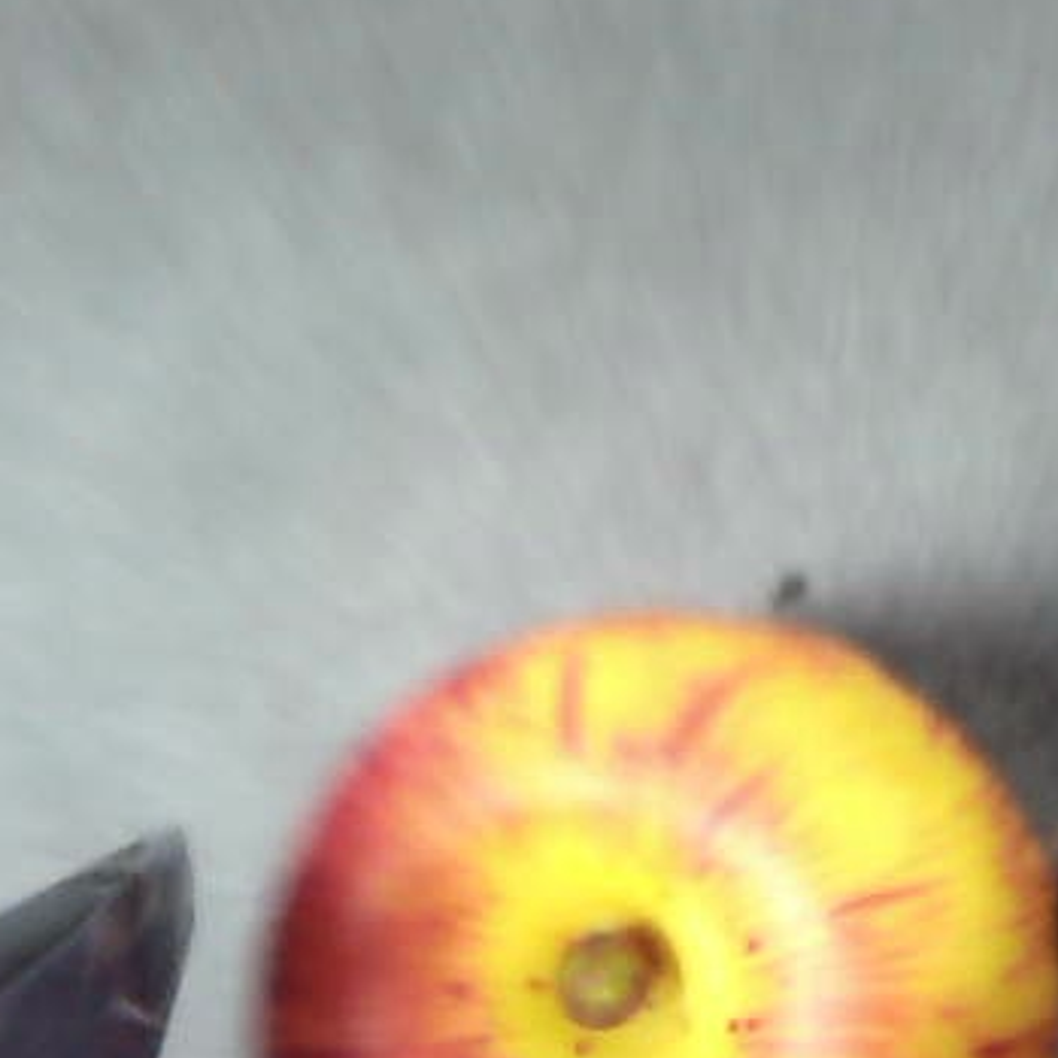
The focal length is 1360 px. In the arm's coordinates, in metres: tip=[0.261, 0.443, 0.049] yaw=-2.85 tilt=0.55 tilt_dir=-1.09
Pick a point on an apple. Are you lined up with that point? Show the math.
Apple: pixel (668, 923)
Where the gripper would land: (626, 865)
Error right in the picture ≈ 0.006 m
Error up in the picture ≈ -0.003 m
Picture right, in the arm's axes = (cos(yaw), sin(yaw)) = (cos(-2.85), sin(-2.85)) = (-0.958, -0.287)
Picture up, in the arm's axes = (-sin(yaw), cos(yaw)) = (0.287, -0.958)
Move = error right × picture right + error up × picture up = 0.006 × (-0.958, -0.287) + (-0.003) × (0.287, -0.958) = (-0.007, 0.001) m
Target = tip + move = (0.261, 0.443) + (-0.007, 0.001) = (0.254, 0.444) m
Length of the move = √((-0.007)² + 0.001²) = 0.007 m
Lined up (within 0.02 m)? 0.007 < 0.02, so yes
